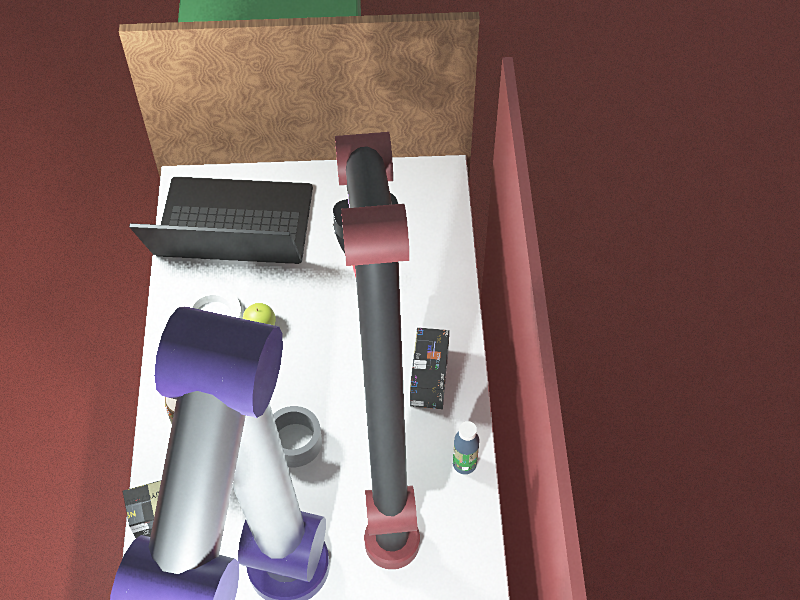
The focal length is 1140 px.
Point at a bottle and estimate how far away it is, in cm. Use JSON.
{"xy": [466, 448], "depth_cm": 194.7}
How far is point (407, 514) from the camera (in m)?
1.803
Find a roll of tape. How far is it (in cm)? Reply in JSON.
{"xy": [306, 420], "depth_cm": 206.1}
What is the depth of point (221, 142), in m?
2.384
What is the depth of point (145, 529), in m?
1.934
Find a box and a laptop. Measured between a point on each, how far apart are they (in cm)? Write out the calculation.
Box: pixel (429, 368), depth ≈ 206.5 cm
Laptop: pixel (231, 212), depth ≈ 234.9 cm
Offset in the image plane ≈ 50.5 cm
Depth offset = 234.9 - 206.5 = 28.4 cm
Total distance = √(offset in the image plane² + depth offset²) = √(50.5² + 28.4²) = 57.9 cm
